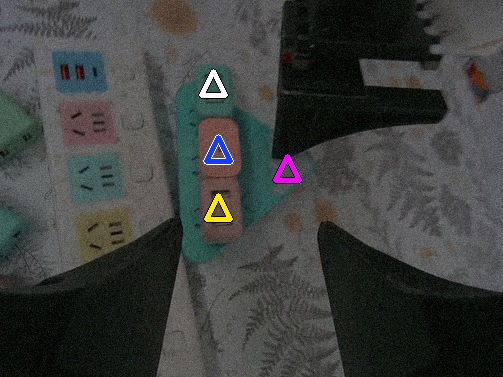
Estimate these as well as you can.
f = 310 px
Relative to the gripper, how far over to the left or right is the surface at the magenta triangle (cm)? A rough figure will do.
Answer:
3cm right
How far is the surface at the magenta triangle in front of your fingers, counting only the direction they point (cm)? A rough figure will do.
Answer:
10cm
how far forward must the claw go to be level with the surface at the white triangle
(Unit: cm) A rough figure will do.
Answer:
12cm
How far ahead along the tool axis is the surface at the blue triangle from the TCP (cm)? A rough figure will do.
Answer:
7cm
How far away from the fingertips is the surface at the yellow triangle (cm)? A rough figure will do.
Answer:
6cm
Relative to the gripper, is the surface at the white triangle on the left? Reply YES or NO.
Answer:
YES
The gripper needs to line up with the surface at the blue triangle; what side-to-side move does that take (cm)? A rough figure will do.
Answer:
2cm left
